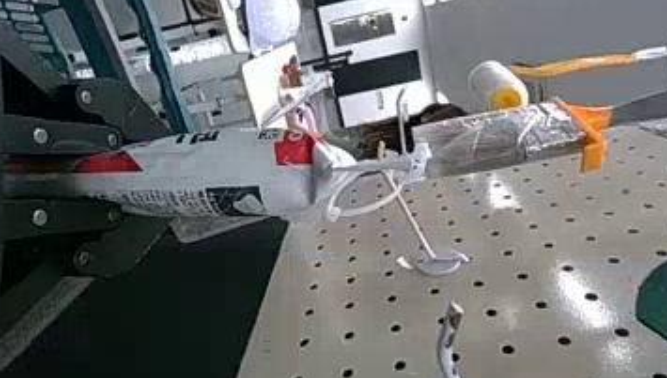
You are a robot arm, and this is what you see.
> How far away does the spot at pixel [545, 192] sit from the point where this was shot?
37.3 cm
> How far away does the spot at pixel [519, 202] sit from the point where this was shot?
37.2 cm
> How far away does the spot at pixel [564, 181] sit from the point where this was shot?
38.4 cm
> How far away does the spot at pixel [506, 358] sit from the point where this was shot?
22.2 cm
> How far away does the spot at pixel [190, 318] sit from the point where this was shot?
33.6 cm
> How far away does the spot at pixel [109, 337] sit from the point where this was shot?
33.8 cm
